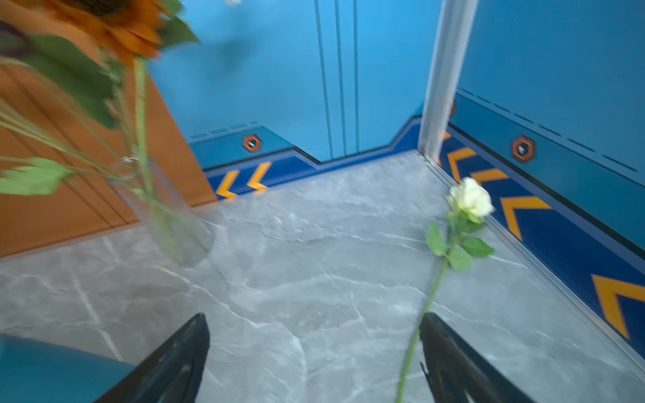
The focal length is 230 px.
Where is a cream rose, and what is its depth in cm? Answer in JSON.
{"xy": [469, 197], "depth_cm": 41.6}
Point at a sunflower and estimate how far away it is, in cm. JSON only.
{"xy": [122, 24], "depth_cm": 16.2}
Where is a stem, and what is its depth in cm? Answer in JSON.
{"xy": [444, 265], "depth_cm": 35.3}
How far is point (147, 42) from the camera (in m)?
0.174
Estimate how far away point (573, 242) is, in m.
0.352
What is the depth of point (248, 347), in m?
0.331
